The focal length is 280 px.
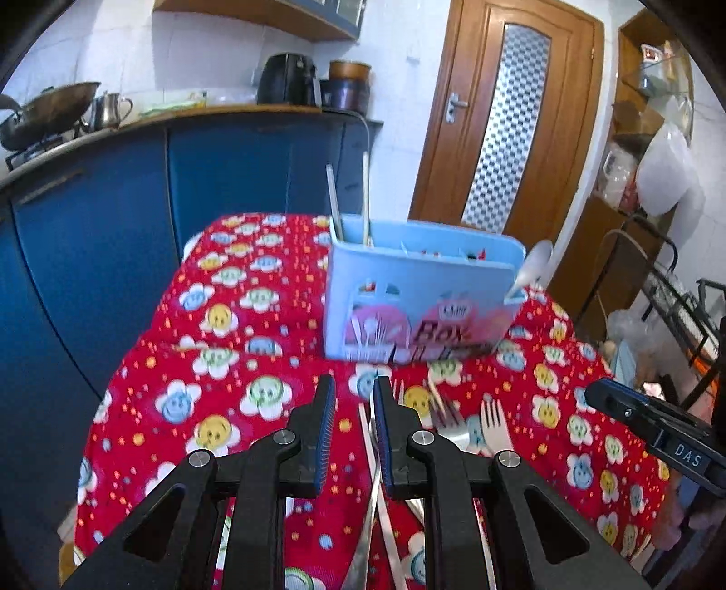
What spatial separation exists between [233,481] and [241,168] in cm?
81.9

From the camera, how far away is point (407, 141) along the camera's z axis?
1.327 meters

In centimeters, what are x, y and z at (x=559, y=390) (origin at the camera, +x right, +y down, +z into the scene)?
(21.9, 8.6, 23.7)

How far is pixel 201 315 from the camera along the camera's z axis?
0.257 metres

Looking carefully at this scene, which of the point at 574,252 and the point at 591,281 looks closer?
the point at 591,281

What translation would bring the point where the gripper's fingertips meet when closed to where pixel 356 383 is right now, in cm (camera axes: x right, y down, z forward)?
(0.0, 2.4, 9.3)

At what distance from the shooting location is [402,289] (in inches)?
7.87

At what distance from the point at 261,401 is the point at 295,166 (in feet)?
3.058

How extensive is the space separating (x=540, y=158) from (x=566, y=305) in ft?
2.519

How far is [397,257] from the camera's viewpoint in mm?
183

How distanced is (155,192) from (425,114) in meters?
1.350

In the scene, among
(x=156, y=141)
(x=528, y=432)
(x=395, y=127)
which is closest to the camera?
(x=528, y=432)

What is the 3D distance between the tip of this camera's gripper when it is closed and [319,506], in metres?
0.091

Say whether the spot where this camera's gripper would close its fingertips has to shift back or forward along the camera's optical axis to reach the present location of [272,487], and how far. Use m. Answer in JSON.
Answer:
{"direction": "back", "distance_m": 0.073}

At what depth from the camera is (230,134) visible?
22.57 inches

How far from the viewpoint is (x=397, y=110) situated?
4.078 feet

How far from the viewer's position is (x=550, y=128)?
37.11 inches

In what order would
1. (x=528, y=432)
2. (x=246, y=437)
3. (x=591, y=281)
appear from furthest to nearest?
(x=591, y=281), (x=528, y=432), (x=246, y=437)

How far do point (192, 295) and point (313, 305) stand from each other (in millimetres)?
137

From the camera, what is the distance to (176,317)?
24.8cm

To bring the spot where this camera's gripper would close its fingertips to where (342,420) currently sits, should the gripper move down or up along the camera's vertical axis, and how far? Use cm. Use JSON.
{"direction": "down", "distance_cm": 4.6}

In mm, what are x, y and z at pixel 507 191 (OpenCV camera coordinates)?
(809, -641, 1253)

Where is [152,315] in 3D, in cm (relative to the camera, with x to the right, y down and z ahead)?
(-53.0, 1.2, 58.7)

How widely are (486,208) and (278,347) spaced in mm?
1481

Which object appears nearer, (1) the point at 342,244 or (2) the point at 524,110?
(1) the point at 342,244

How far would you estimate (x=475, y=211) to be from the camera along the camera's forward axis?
1396 millimetres

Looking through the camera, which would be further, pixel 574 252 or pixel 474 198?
pixel 474 198
